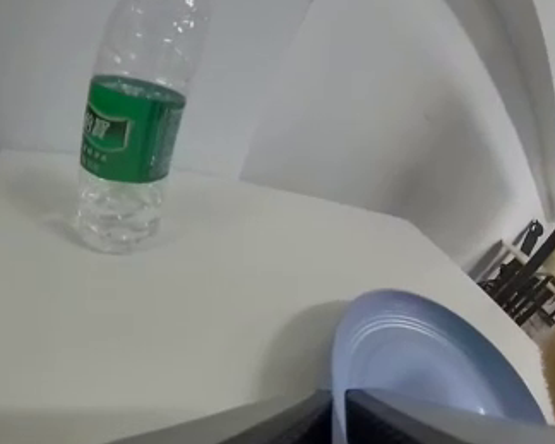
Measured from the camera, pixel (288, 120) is fifty-nine centimetres away.
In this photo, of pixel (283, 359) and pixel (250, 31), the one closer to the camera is pixel (283, 359).
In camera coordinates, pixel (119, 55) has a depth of fourteen centimetres.
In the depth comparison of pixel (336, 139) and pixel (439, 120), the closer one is pixel (336, 139).
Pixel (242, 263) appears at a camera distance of twenty-six centimetres.
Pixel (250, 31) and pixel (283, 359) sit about thirty-seven centimetres from each other.
